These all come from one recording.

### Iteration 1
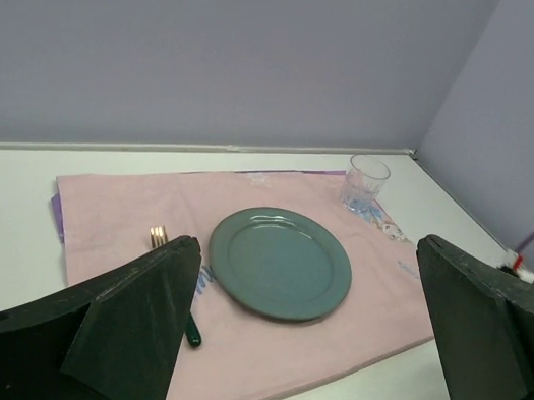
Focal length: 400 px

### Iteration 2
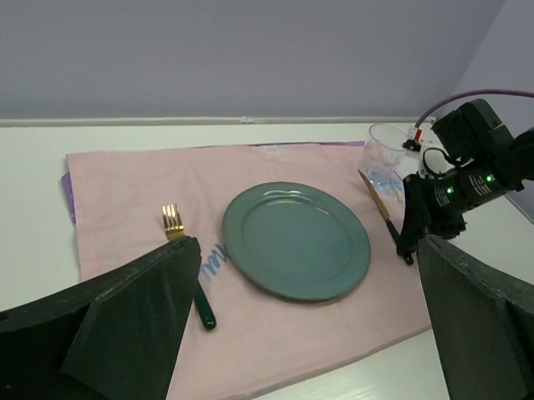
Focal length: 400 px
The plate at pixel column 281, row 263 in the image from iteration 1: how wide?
220 mm
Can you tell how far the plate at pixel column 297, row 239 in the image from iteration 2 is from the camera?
587 mm
